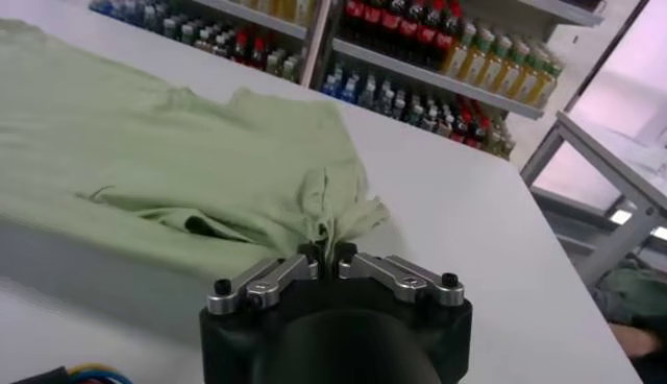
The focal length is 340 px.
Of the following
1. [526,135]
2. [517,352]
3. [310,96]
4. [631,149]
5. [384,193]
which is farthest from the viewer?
[526,135]

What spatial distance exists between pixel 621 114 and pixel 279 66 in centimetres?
187.9

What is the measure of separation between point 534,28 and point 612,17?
1.077ft

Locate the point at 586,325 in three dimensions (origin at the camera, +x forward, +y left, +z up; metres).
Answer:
(0.352, -0.259, -0.137)

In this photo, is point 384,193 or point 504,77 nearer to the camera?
point 384,193

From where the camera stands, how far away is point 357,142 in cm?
50.5

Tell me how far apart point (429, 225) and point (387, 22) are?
111.4 cm

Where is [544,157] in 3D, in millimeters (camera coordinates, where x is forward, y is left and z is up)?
(1237, -756, 133)

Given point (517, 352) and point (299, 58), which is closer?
point (517, 352)

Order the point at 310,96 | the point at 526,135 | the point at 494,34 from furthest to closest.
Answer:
the point at 526,135 → the point at 494,34 → the point at 310,96

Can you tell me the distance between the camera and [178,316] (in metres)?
0.236

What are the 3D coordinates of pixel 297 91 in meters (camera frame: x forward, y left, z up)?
(0.582, 0.068, 0.174)

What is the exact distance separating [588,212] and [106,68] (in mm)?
2669

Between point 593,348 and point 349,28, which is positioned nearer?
point 593,348

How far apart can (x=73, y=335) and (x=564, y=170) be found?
2.504 m

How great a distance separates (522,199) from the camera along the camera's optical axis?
0.526 meters

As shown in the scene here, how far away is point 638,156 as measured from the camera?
0.959 metres

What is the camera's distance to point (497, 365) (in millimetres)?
281

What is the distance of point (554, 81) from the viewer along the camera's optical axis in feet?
4.242

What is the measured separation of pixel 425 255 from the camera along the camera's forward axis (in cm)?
36.2

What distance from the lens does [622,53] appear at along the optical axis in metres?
1.719

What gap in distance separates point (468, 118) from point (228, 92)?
116.8 cm

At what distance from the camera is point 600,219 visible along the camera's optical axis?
7.298ft
